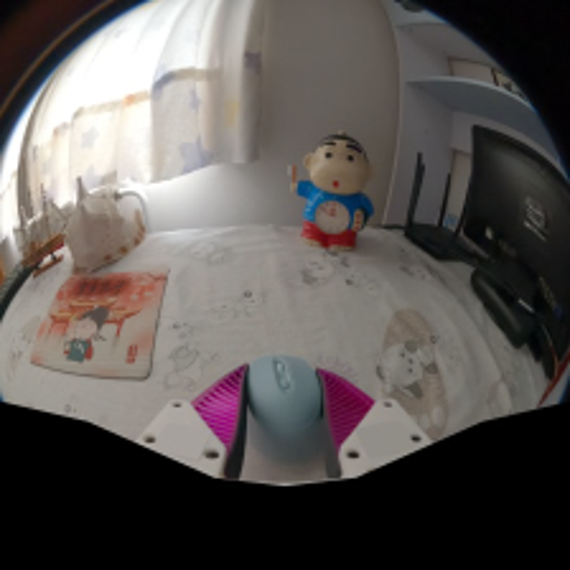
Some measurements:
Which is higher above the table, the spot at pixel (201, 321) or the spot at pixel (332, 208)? The spot at pixel (332, 208).
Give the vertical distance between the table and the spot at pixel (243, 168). 10.0 centimetres.
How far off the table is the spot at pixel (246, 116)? 25.7 centimetres.
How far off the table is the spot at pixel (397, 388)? 0.0 centimetres.
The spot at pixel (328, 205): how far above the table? 8.3 centimetres.
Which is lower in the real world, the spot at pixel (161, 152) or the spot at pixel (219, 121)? The spot at pixel (161, 152).
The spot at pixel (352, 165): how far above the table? 16.3 centimetres.
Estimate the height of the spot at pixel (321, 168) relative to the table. 14.9 centimetres.
